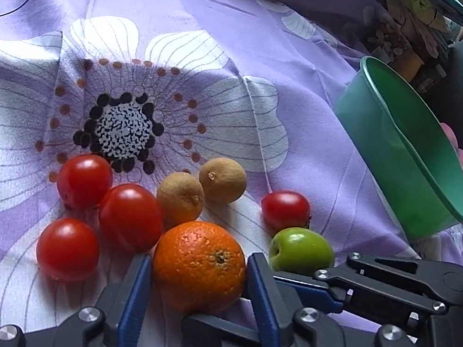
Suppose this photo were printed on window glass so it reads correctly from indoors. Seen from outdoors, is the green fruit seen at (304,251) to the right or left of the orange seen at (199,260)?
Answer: Left.
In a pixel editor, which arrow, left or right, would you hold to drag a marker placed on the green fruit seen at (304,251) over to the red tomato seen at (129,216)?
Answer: Left.
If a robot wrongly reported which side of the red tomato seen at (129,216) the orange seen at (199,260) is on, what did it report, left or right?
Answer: Left.
